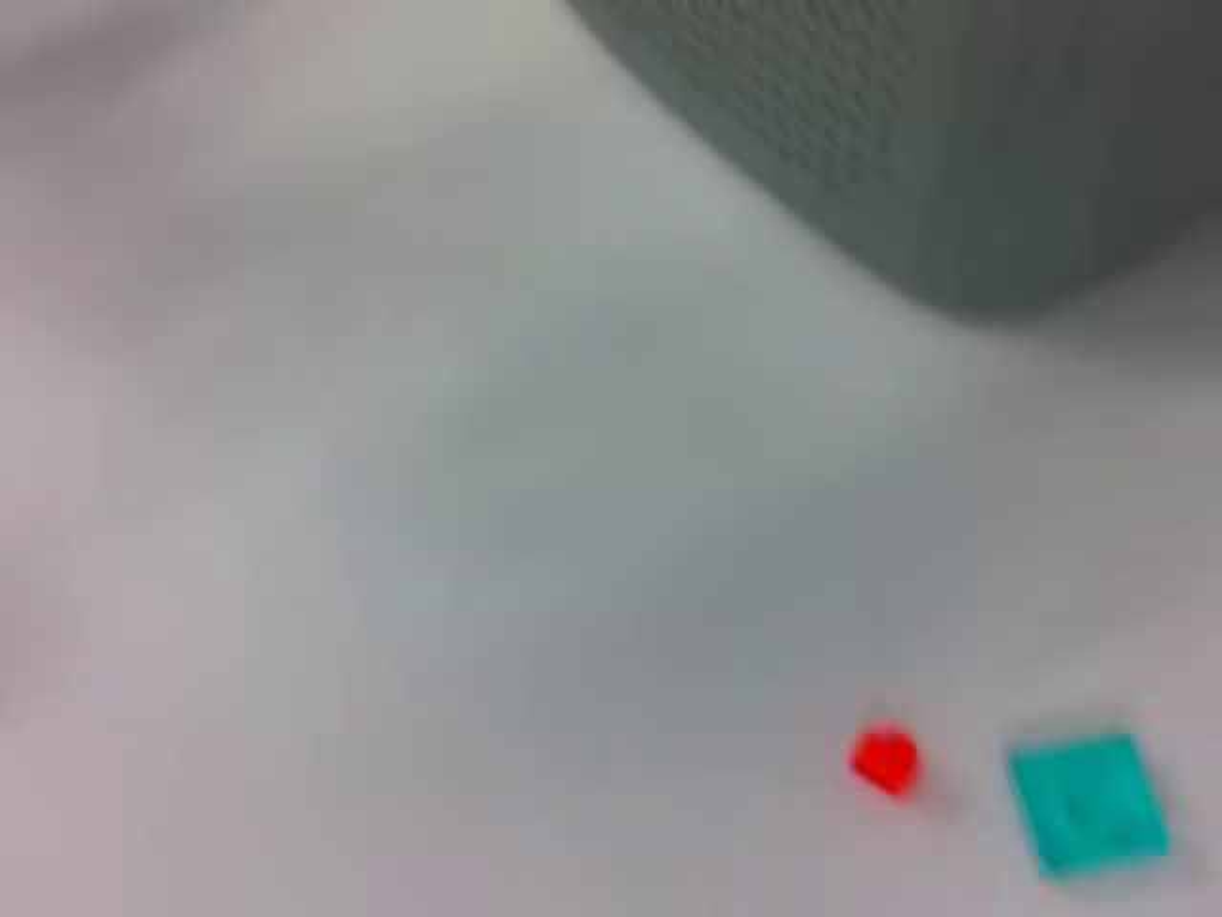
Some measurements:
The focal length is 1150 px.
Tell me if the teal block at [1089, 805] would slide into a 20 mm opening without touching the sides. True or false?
false

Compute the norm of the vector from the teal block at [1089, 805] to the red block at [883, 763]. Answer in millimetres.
approx. 52 mm

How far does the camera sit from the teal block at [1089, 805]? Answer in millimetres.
approx. 302 mm

